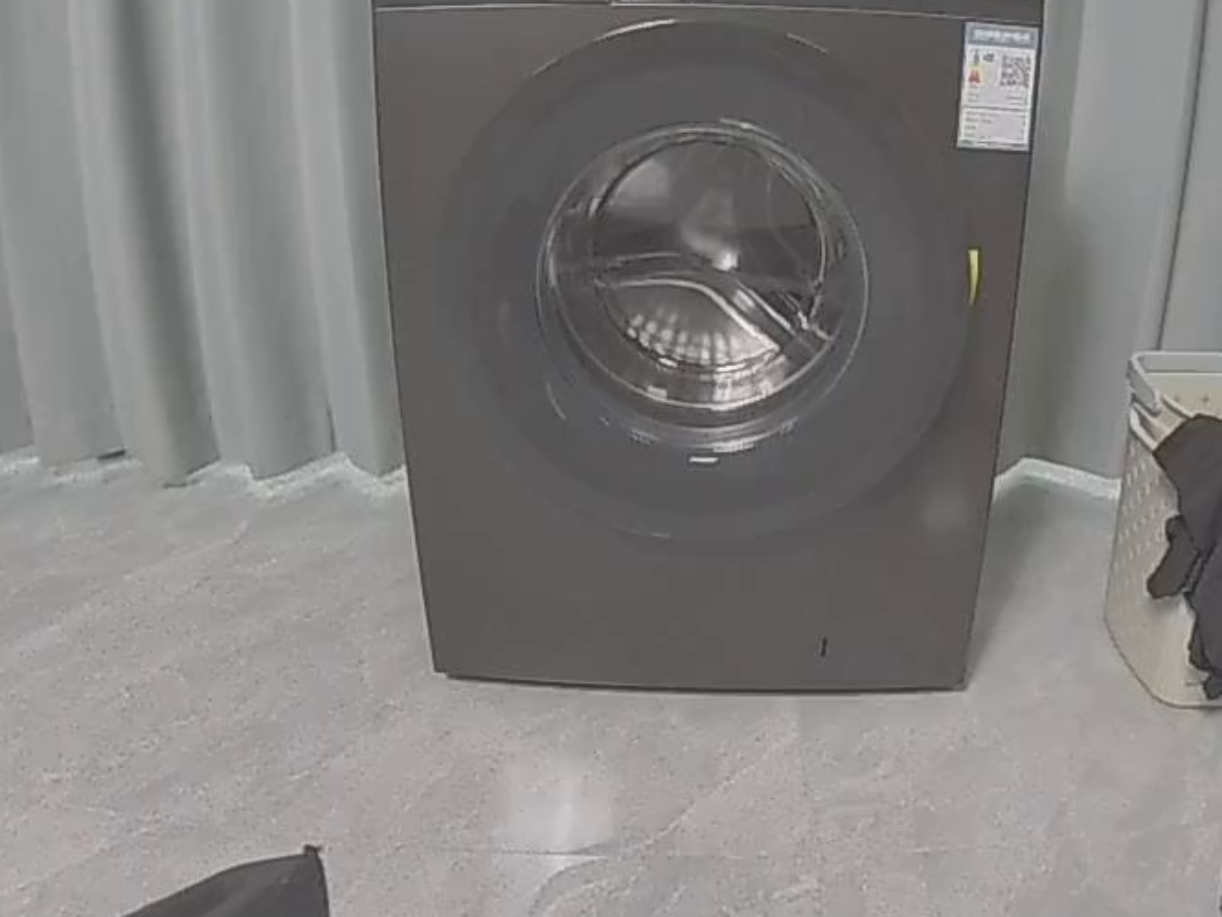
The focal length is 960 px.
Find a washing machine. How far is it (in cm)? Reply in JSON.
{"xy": [701, 116], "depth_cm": 78.4}
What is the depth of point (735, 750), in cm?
94.2
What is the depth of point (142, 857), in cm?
73.3
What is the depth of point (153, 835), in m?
0.760
